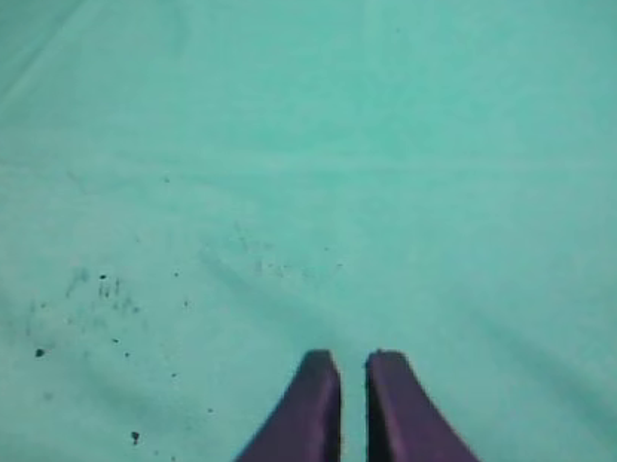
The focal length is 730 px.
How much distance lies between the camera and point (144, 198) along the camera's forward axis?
0.399 metres

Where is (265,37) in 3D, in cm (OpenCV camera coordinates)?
(-3.2, -14.5, 54.2)

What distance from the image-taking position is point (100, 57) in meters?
0.546

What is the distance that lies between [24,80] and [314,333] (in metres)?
0.331

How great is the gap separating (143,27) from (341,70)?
0.604 feet

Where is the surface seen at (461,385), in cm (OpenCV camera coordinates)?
(5.9, 5.9, 28.2)

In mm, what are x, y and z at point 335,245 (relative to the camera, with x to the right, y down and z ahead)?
(13, 7, 351)

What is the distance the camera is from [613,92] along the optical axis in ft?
1.421

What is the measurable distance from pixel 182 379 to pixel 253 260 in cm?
7.2

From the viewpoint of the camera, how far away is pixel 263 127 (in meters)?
0.445

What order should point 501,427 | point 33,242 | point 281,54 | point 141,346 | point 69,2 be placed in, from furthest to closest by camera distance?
point 69,2
point 281,54
point 33,242
point 141,346
point 501,427

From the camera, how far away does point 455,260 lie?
33.5 cm

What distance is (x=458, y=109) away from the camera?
0.436 m

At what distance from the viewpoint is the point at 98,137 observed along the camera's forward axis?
1.491 ft

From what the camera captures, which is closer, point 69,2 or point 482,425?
point 482,425

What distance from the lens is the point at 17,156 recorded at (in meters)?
0.447

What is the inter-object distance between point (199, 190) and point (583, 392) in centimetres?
22.2

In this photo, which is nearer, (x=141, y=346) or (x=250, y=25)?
(x=141, y=346)

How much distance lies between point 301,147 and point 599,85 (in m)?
0.191

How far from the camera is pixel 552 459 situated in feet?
0.833

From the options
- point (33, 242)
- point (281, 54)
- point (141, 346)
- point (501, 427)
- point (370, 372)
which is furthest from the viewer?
point (281, 54)

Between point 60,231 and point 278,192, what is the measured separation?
0.371 feet

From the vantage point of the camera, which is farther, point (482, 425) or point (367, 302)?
point (367, 302)
